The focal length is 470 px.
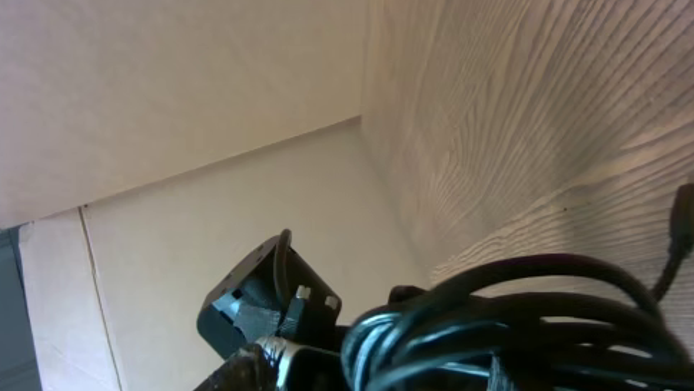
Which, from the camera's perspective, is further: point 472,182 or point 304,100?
point 304,100

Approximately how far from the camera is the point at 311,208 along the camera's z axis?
105.5 cm

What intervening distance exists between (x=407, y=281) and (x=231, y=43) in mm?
607

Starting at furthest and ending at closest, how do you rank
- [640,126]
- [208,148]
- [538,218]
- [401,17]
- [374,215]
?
[374,215] → [208,148] → [401,17] → [538,218] → [640,126]

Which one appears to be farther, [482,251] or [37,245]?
[37,245]

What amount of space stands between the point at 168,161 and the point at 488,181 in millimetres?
658

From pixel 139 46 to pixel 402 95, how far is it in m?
0.35

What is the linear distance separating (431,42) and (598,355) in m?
0.46

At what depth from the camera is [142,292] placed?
0.96m

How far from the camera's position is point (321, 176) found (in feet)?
3.53

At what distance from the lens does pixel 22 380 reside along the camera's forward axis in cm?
228.9

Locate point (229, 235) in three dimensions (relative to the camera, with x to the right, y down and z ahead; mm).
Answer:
(-247, 86, 1016)

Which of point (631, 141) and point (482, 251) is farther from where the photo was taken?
point (482, 251)

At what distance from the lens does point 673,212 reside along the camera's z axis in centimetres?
25.8

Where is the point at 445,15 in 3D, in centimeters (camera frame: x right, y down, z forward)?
(9.8, -17.7, 45.0)

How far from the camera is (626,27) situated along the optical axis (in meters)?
0.24

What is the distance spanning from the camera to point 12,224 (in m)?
0.93

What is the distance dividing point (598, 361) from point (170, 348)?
0.97 m

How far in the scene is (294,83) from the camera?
0.82m

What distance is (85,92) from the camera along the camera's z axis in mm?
651

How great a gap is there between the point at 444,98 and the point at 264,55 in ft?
1.03

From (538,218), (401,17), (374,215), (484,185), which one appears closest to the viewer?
(538,218)

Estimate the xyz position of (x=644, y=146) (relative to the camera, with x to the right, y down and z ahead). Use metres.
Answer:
(0.177, -0.029, 0.261)
